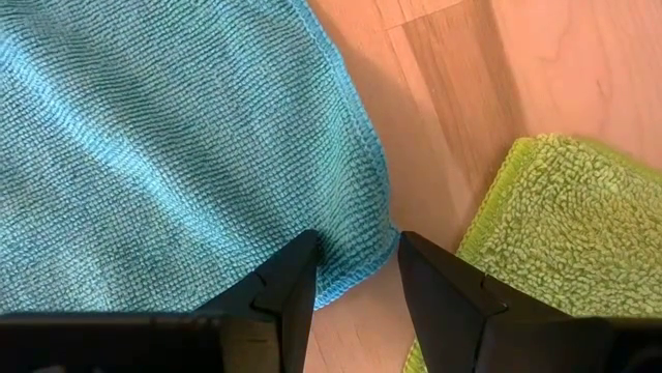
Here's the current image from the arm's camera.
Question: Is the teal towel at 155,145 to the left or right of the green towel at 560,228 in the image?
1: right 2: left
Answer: 2

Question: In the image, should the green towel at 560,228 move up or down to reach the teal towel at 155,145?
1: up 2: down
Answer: 1

